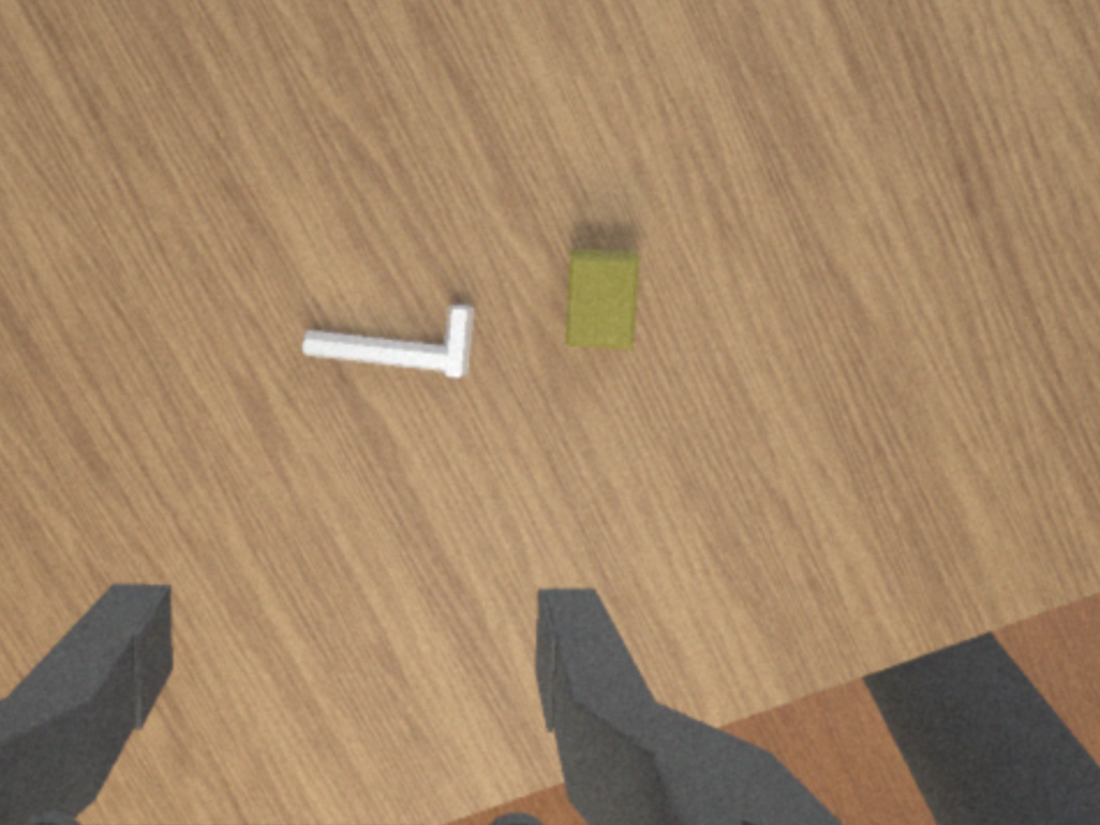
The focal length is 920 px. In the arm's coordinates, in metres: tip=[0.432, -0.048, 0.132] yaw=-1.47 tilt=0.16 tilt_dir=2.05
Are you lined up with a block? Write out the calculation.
Block: pixel (601, 299)
Going straight down, the gripper lands at: (490, 320)
Gap right in the image ≈ 0.039 m
Gap up in the image ≈ 0.013 m
Image right, in the arm's axes = (cos(yaw), sin(yaw)) = (cos(-1.47), sin(-1.47)) = (0.101, -0.995)
Image up, in the arm's axes = (-sin(yaw), cos(yaw)) = (0.995, 0.101)
Move = gap right * image right + gap up * image up = 0.039 * (0.101, -0.995) + 0.013 * (0.995, 0.101) = (0.017, -0.037) m
Target = tip + move = (0.432, -0.048) + (0.017, -0.037) = (0.449, -0.085) m
Length of the move = sqrt(0.017^2 + (-0.037)^2) = 0.041 m
Lined up (within 0.02 m)? 0.041 >= 0.02, so no
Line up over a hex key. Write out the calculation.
Hex key: pixel (403, 352)
Going straight down, the gripper lands at: (490, 320)
Gap right in the image ≈ -0.030 m
Gap up in the image ≈ -0.012 m
Image right, in the arm's axes = (cos(yaw), sin(yaw)) = (cos(-1.47), sin(-1.47)) = (0.101, -0.995)
Image up, in the arm's axes = (-sin(yaw), cos(yaw)) = (0.995, 0.101)
Move = gap right * image right + gap up * image up = -0.030 * (0.101, -0.995) + (-0.012) * (0.995, 0.101) = (-0.015, 0.029) m
Target = tip + move = (0.432, -0.048) + (-0.015, 0.029) = (0.417, -0.019) m
Length of the move = sqrt((-0.015)^2 + 0.029^2) = 0.033 m
Lined up before moving (within 0.02 m)? 0.033 >= 0.02, so no
